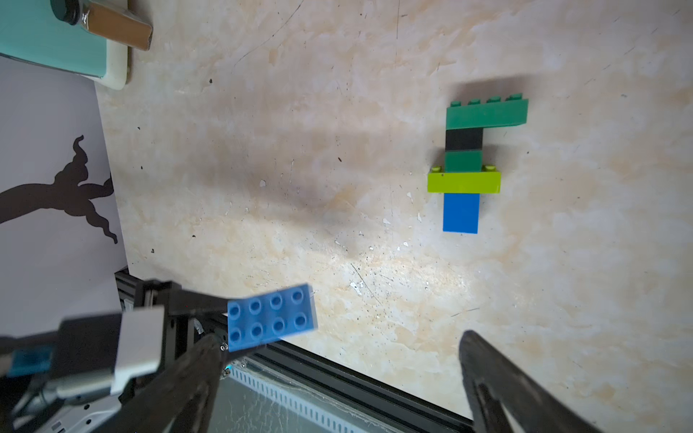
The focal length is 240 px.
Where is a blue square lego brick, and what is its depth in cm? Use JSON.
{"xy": [270, 316], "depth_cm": 18.2}
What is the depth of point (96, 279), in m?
0.611
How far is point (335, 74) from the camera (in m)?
0.300
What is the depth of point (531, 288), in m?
0.259
